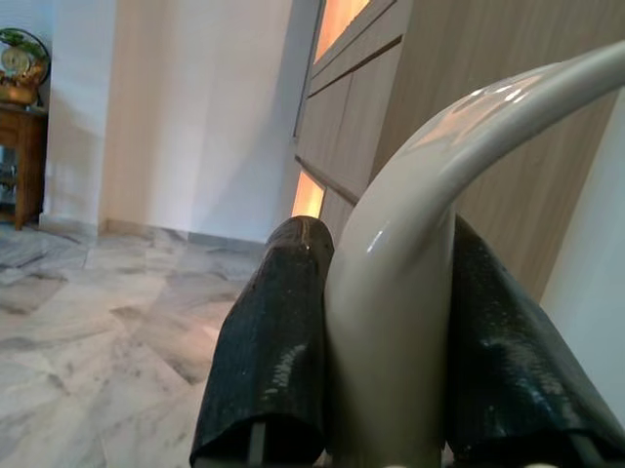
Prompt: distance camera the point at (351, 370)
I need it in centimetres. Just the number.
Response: 6.1

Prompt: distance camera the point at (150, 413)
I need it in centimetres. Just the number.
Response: 108.8

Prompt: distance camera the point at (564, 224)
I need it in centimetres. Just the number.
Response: 78.7

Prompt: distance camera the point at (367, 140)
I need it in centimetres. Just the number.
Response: 80.4

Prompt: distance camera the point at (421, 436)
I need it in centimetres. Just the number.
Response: 6.3

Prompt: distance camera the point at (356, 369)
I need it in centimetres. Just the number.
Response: 6.1

